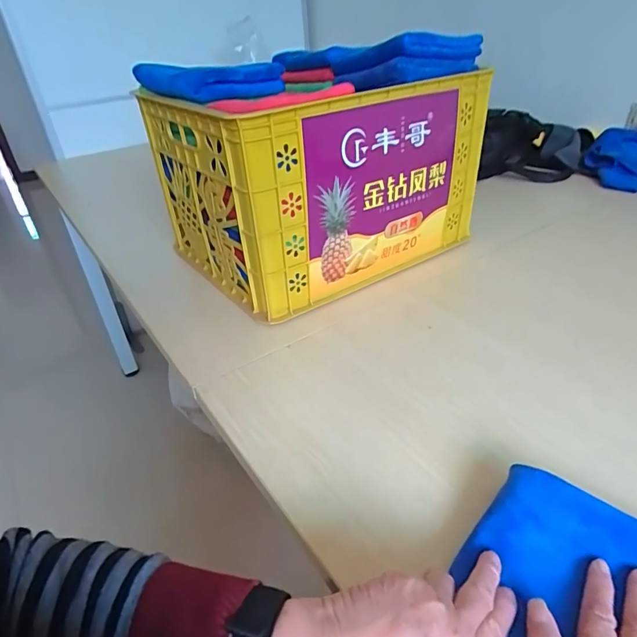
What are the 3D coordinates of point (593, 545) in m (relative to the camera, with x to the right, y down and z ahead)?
(0.204, 0.169, 0.341)

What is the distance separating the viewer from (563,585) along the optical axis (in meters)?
0.331

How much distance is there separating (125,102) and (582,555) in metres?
2.259

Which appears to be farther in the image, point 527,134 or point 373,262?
point 527,134

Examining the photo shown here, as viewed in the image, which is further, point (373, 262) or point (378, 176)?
point (373, 262)

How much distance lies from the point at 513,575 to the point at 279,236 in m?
0.468

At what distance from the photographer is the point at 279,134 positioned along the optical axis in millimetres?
571

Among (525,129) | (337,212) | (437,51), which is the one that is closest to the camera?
(337,212)

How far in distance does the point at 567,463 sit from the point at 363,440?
0.203 metres

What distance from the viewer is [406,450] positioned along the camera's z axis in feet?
1.531

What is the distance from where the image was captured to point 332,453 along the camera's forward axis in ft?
1.525

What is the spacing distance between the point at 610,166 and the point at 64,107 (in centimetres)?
233.0

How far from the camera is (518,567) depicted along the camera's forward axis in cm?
33.8

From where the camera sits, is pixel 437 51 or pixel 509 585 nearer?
pixel 509 585

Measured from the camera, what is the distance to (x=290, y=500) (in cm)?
43.4

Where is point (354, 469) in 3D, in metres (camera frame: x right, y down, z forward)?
(0.035, 0.148, 0.452)

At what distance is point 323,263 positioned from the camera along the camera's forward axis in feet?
2.286

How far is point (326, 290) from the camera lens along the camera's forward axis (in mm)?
730

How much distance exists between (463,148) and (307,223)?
1.134ft

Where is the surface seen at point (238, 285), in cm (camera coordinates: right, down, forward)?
(-13.0, -5.4, 75.1)

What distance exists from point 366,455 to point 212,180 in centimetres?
44.9

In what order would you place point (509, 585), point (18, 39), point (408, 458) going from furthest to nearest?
point (18, 39), point (408, 458), point (509, 585)

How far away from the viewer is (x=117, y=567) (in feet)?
0.926
